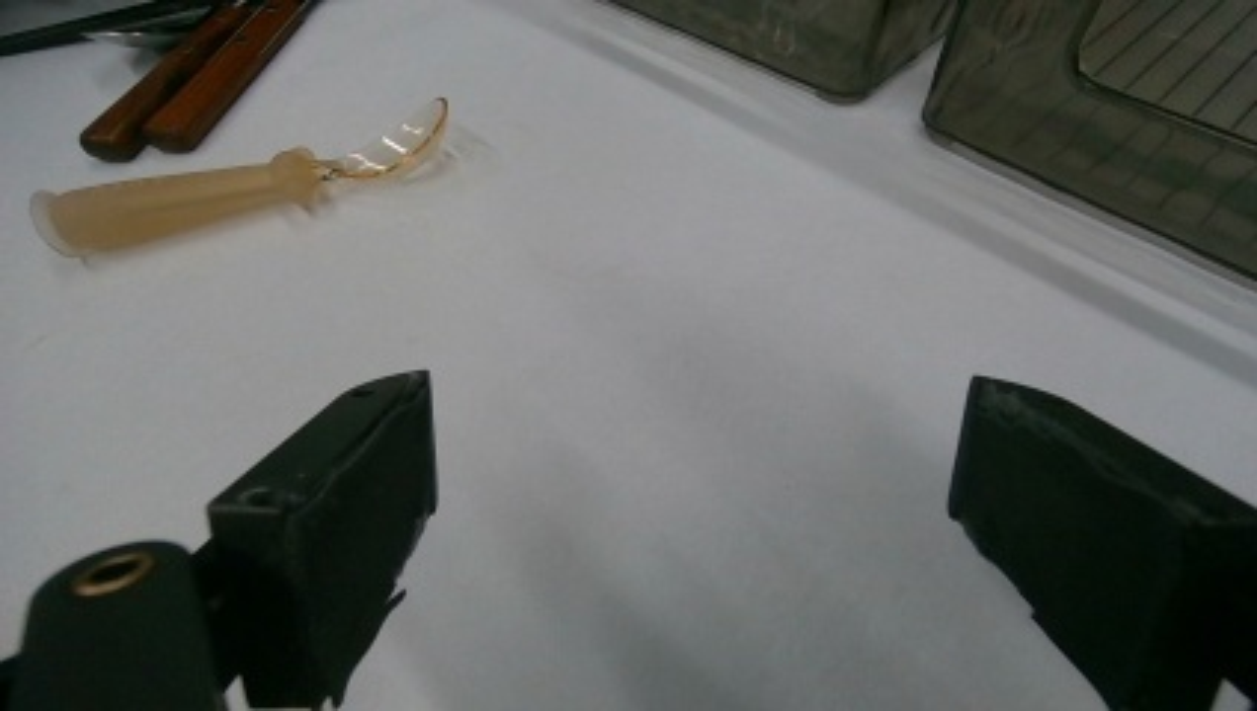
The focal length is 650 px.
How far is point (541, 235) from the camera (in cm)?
19.2
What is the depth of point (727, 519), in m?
0.136
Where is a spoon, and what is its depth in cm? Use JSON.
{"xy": [111, 214], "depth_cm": 19.6}
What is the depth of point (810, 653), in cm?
11.9
